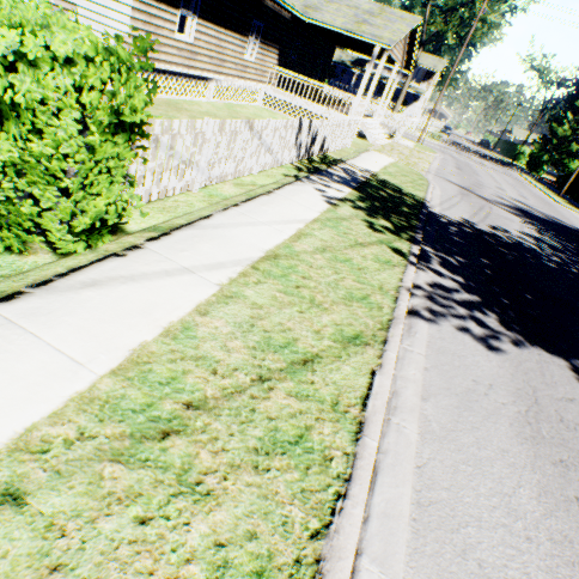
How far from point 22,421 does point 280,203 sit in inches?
229

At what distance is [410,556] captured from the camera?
272 cm

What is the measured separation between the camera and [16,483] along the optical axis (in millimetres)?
2167

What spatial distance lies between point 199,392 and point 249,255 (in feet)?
8.33

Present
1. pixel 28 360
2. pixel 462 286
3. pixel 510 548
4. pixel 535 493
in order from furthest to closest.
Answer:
pixel 462 286 → pixel 535 493 → pixel 510 548 → pixel 28 360

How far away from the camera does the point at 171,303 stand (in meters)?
3.87

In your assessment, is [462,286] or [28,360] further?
[462,286]

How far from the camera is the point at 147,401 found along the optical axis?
113 inches

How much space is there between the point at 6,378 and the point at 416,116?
6705 cm

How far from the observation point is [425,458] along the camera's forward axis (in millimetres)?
3464

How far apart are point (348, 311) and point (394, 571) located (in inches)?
108

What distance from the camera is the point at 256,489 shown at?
260cm

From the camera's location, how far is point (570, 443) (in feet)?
14.2

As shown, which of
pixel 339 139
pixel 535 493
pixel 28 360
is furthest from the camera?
pixel 339 139

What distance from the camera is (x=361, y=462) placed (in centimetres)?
306

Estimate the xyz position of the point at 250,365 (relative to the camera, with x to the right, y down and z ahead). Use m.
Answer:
(-0.35, 0.67, 3.51)

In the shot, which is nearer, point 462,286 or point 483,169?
point 462,286

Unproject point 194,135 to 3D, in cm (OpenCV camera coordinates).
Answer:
(-151, -246, 590)

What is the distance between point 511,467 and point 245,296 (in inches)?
121

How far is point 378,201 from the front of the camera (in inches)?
401

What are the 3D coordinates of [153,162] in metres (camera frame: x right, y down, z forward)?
(-1.94, -1.84, 5.32)

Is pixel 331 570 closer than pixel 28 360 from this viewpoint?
Yes

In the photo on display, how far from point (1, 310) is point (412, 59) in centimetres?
2757
